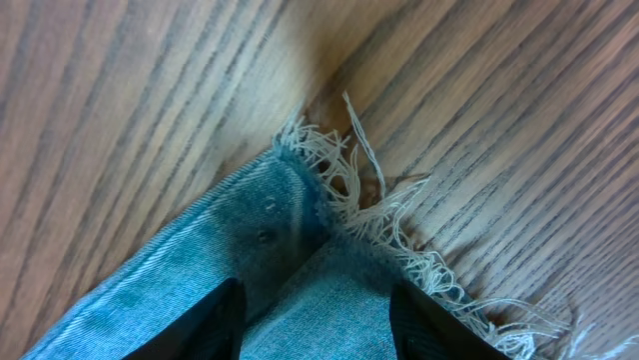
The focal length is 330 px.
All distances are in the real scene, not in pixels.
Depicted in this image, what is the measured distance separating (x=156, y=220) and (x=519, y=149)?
0.112 metres

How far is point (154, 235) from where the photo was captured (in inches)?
4.12

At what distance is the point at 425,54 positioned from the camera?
0.278ft

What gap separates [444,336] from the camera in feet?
0.198

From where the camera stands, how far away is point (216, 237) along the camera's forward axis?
0.335 ft

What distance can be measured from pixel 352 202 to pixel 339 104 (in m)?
0.029

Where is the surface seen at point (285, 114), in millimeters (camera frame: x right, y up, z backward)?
(-9, 18, -91)

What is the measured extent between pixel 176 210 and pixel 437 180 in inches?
3.18

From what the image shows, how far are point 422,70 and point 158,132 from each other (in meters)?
0.076

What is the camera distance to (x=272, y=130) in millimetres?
92

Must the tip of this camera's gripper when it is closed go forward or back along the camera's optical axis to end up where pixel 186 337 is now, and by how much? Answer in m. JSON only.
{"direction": "back", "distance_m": 0.034}

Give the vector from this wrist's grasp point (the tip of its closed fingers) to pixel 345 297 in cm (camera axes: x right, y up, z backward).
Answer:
(1.0, -0.5, -1.3)

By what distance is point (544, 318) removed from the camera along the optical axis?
0.368 feet

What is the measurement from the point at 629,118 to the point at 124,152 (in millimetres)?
144

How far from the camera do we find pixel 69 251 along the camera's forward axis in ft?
0.352

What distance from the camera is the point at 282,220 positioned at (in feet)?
0.325

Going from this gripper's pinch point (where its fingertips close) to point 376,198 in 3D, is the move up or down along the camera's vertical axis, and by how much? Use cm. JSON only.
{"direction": "up", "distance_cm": 2.9}

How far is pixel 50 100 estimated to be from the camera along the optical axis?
91 millimetres

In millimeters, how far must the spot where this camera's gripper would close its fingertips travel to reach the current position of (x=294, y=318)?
22

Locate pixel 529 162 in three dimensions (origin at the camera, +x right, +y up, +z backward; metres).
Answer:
(0.062, 0.005, -0.094)

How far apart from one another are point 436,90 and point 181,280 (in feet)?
0.326

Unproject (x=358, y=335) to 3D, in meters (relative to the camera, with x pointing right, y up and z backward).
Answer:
(0.015, -0.055, -0.113)
